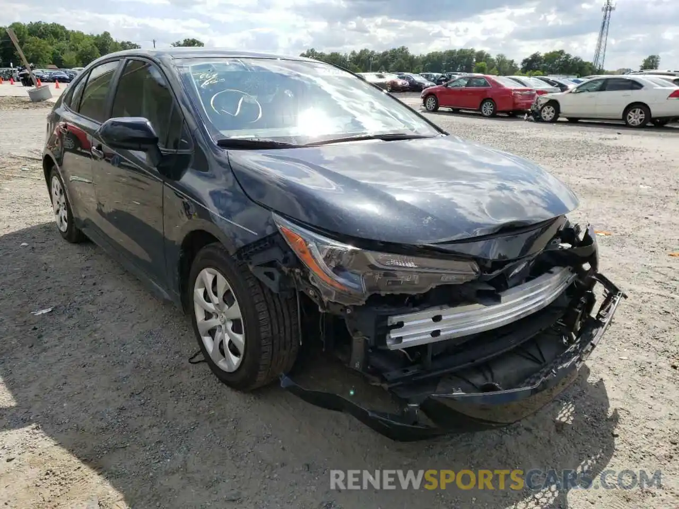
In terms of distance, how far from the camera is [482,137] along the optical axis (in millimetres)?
12648

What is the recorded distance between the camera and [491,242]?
2178 mm

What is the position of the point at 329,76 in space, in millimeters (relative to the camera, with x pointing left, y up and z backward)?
(72, 1313, -3816)

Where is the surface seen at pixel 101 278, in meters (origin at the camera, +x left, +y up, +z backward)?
(1.96, -0.20, -4.26)

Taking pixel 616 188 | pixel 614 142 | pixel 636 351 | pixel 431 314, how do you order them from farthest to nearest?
pixel 614 142, pixel 616 188, pixel 636 351, pixel 431 314

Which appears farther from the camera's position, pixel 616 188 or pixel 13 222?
pixel 616 188

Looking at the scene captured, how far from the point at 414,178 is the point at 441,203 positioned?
0.30 meters

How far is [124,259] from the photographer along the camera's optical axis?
3705mm

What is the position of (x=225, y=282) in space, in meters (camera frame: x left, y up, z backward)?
(0.57, -0.14, -2.61)

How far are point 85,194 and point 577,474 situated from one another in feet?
12.6

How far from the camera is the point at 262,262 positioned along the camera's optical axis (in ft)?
7.39

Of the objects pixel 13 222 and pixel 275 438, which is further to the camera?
pixel 13 222

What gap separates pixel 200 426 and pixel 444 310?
1392 mm

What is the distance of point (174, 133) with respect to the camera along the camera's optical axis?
2.94 meters

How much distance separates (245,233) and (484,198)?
3.58ft

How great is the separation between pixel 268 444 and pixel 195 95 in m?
1.94

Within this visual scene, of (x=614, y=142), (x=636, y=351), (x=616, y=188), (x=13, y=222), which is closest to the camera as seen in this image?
(x=636, y=351)

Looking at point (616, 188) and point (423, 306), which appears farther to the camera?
point (616, 188)

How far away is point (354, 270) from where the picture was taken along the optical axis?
6.68 ft

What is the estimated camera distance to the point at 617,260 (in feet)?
15.3

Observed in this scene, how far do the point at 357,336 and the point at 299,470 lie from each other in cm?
77

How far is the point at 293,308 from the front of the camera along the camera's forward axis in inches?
94.6

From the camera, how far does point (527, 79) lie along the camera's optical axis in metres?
20.3
